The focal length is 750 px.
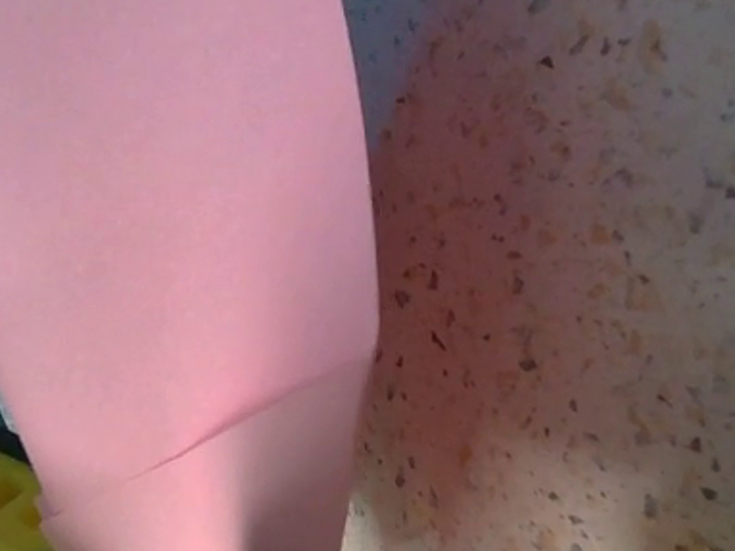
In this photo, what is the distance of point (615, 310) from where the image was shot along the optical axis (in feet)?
0.318

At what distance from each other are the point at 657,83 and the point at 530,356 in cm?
4.1

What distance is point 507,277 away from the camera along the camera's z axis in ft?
0.371

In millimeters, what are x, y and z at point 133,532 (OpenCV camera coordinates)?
(-39, 43, 123)

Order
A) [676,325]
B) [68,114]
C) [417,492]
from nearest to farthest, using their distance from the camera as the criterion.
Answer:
[676,325] → [68,114] → [417,492]

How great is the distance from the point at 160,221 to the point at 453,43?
5.3cm

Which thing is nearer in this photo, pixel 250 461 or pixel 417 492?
pixel 250 461

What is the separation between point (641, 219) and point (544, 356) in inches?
0.99

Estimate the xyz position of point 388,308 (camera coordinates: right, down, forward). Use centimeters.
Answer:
(0.4, 0.6, 14.0)

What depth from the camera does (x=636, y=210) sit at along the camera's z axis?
0.306 ft

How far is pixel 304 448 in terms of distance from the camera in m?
0.108

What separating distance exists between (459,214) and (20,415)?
8.4cm

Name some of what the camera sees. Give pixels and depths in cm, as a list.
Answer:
- speckled table (672,231): 8.9 cm

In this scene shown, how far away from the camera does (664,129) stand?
89mm

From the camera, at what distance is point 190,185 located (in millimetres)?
108

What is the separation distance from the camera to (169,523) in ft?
0.391

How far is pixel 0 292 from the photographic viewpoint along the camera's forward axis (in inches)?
4.90

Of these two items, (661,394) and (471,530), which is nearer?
(661,394)
